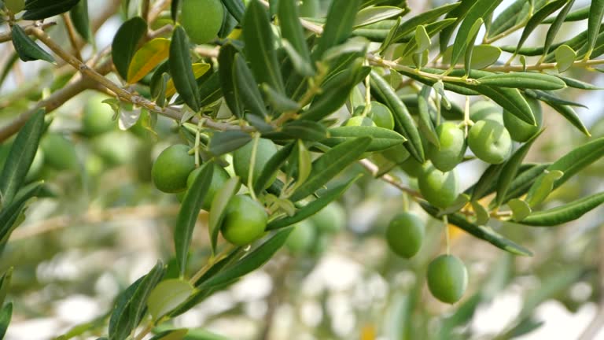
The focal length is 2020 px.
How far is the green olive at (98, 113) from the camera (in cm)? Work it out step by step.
Endpoints: (97, 95), (97, 135)
True span ≈ 2.5 cm
Apparent span = 135 - 95 = 40 px
Distance = focal length × true span / apparent span = 2020 × 2.5 / 40 = 126.2 cm
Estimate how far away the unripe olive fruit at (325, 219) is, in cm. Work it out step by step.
Endpoints: (317, 229), (344, 210)
True span ≈ 2.6 cm
Apparent span = √((344 - 317)² + (229 - 210)²) = 33 px
Distance = focal length × true span / apparent span = 2020 × 2.6 / 33 = 159.2 cm
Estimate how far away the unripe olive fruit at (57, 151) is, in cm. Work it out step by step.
Endpoints: (42, 148), (75, 148)
True span ≈ 2.0 cm
Apparent span = 75 - 42 = 33 px
Distance = focal length × true span / apparent span = 2020 × 2.0 / 33 = 122.4 cm
